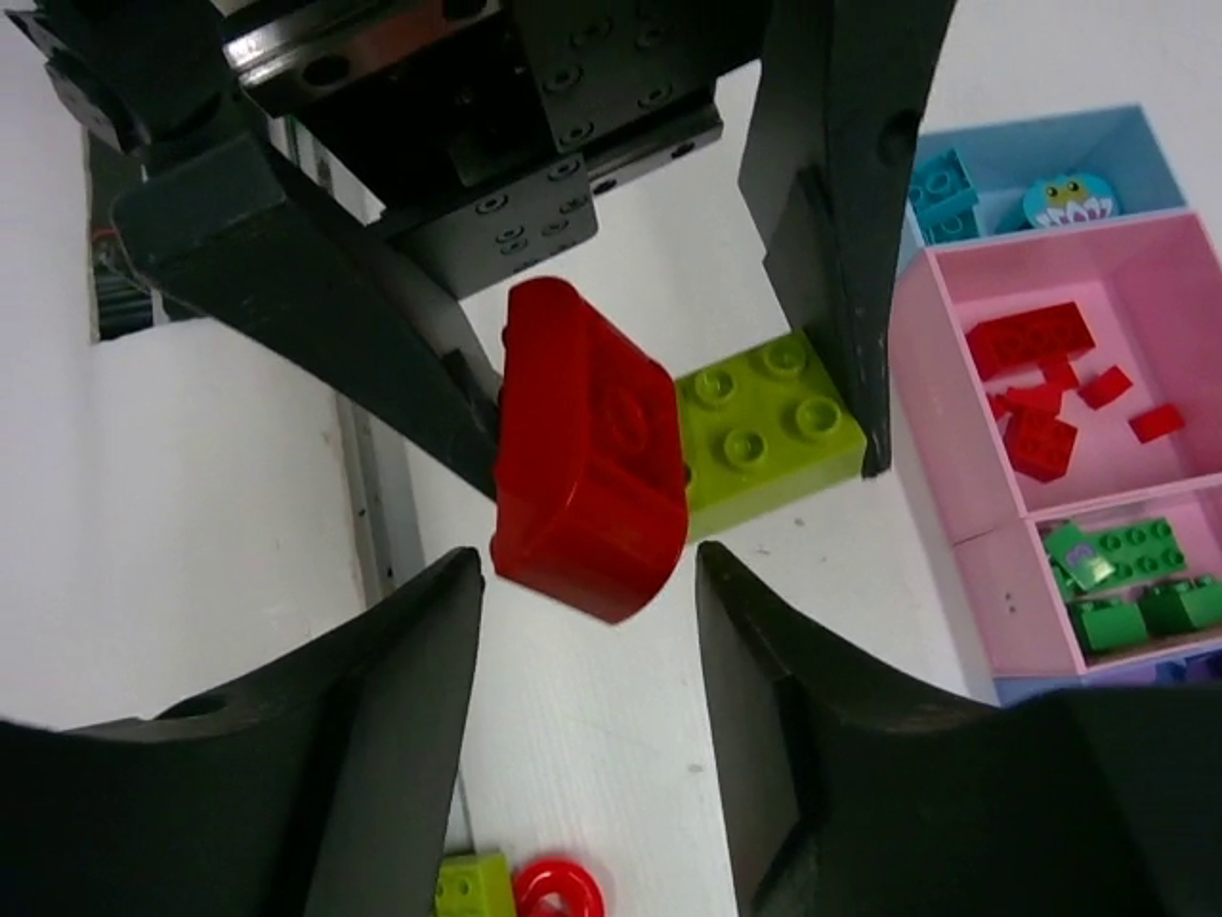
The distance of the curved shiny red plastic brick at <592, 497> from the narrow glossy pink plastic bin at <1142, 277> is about 47.9 centimeters.
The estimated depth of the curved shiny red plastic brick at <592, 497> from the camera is 12.3 centimeters.
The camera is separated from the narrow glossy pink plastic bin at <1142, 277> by 45.4 centimeters.
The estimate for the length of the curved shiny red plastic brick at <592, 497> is 5.5 centimeters.
